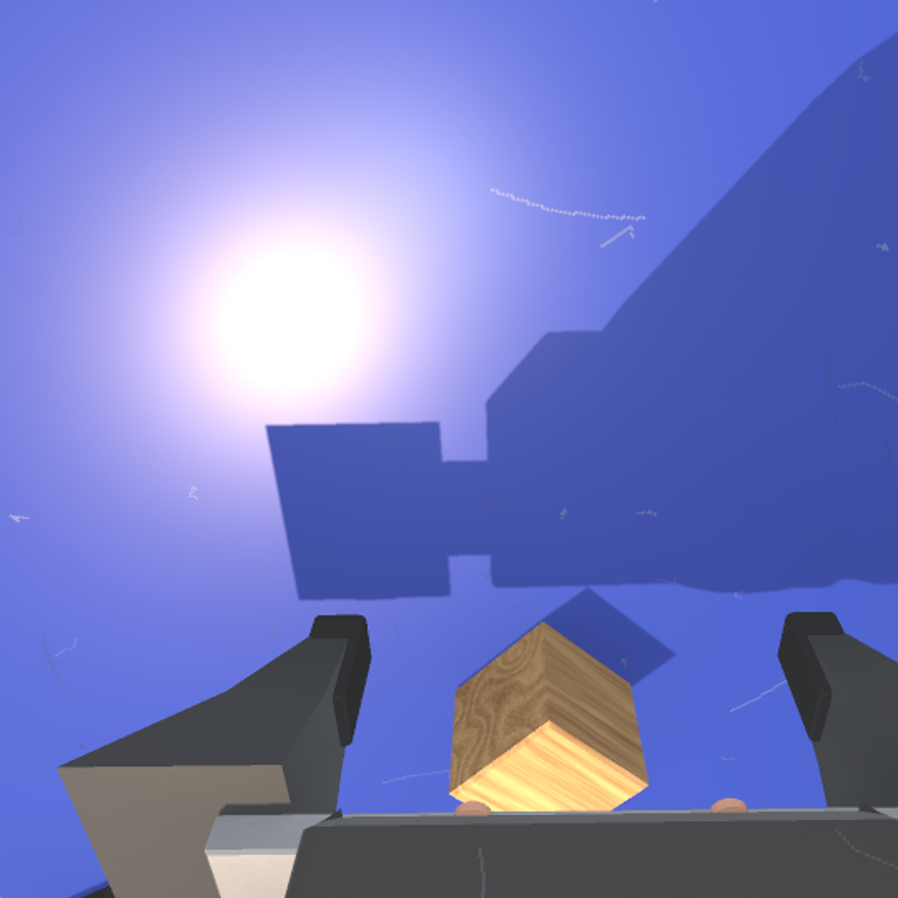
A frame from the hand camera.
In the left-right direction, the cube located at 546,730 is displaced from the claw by 0.6 cm left.
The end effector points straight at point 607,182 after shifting 0.4 cm right and 8.4 cm up.
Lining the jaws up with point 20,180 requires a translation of 8.7 cm left and 8.5 cm up.
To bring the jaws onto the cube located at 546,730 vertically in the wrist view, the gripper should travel 1.0 cm down.
